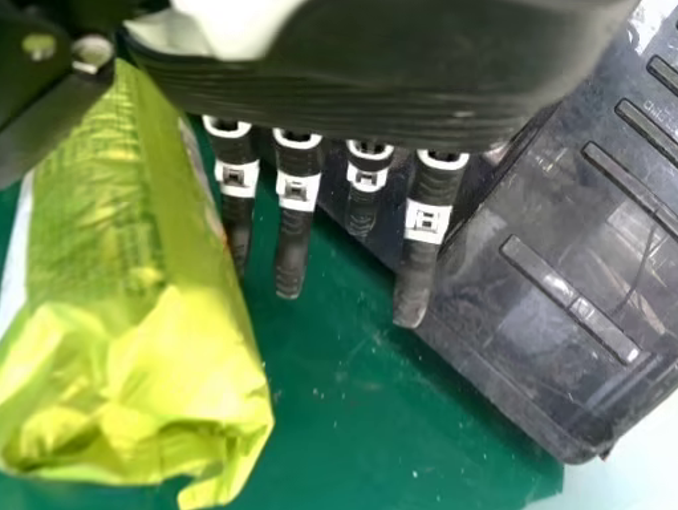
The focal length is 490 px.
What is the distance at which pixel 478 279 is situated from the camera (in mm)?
188

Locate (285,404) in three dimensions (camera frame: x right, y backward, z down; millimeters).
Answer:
(-17, -158, 49)

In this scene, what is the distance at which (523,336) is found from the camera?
0.607 ft

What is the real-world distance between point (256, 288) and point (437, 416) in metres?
0.089

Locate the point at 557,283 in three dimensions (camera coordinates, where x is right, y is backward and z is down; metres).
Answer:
(0.082, -0.175, 0.011)

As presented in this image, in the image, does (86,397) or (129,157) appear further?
(129,157)

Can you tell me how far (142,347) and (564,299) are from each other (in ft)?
0.491

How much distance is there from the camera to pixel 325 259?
234mm

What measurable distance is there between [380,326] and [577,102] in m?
0.123

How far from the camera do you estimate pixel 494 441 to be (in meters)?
0.199

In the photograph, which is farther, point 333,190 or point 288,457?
point 333,190

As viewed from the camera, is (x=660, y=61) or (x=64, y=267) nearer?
(x=64, y=267)

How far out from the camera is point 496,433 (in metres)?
0.203

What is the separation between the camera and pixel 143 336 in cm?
8.6

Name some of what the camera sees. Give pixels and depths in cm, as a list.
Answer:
- packet (129,307): 8.6 cm

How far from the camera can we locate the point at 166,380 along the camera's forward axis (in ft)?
0.302

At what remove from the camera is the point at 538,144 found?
6.54 inches

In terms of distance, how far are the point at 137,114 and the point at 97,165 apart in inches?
1.12
